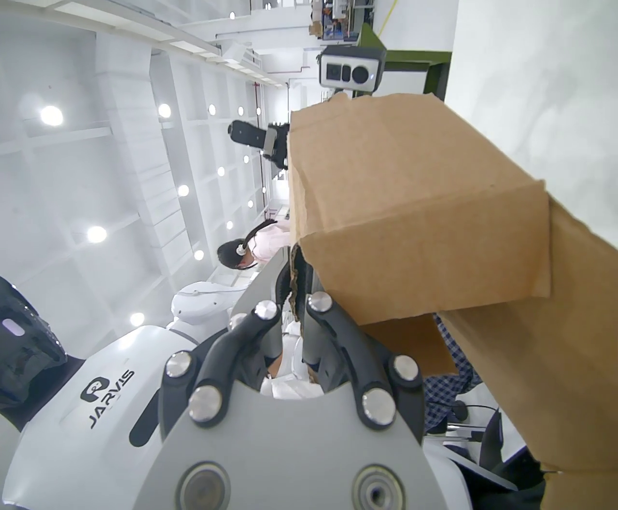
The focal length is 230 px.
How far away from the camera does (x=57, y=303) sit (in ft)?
9.614

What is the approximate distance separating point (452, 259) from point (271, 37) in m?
6.007

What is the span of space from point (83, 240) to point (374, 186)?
4.582 metres

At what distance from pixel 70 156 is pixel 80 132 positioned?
0.404m

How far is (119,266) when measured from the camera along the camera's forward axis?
3.733 m

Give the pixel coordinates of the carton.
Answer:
(410, 212)

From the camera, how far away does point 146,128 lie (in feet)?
12.859

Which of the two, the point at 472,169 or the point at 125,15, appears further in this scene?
the point at 125,15

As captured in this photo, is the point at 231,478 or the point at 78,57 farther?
the point at 78,57

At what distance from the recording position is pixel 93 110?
3.347m

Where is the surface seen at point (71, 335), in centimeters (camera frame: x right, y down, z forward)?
(-327.1, 127.7, 305.3)

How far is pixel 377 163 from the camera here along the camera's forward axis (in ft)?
0.291

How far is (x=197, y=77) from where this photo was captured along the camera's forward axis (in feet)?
14.989

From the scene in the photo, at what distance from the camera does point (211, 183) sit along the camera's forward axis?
5.255 meters

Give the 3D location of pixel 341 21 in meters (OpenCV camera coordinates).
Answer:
(0.751, -4.236, 4.040)

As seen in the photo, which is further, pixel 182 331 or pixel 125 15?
pixel 125 15

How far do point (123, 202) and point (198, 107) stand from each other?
2.520m

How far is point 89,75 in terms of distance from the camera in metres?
3.214
